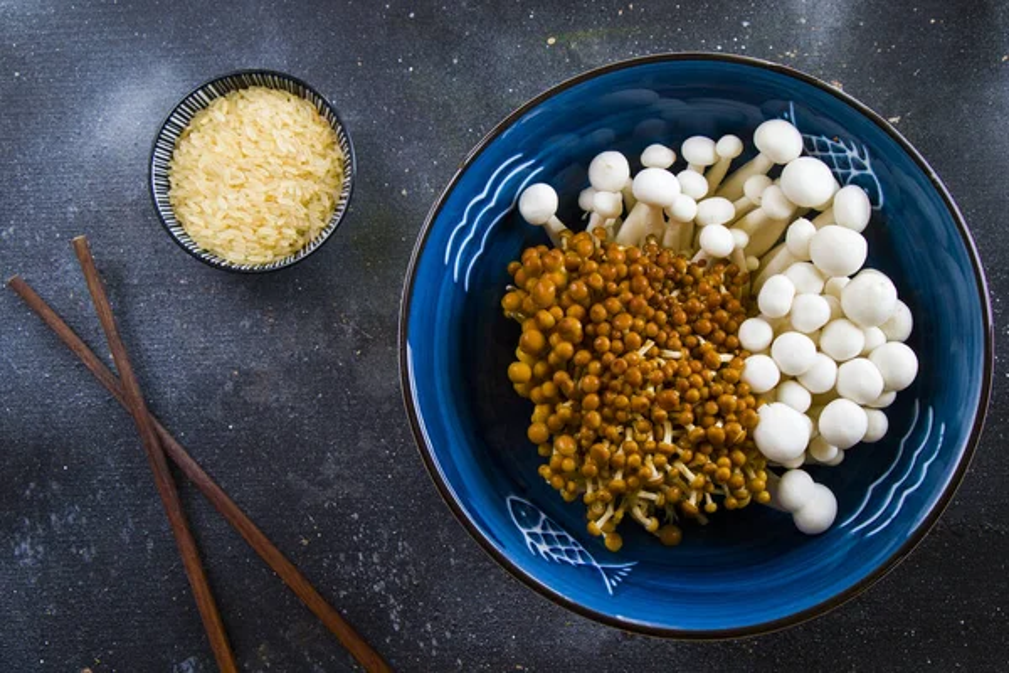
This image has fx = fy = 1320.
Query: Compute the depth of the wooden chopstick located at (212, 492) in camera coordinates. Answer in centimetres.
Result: 53.1cm
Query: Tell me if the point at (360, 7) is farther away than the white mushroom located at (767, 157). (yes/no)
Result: yes
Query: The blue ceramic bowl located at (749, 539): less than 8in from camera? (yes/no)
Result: no
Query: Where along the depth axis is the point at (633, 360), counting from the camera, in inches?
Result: 16.7in
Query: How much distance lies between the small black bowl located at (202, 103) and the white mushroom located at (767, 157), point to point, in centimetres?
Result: 22.9cm
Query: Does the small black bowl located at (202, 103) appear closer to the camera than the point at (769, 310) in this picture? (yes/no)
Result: no
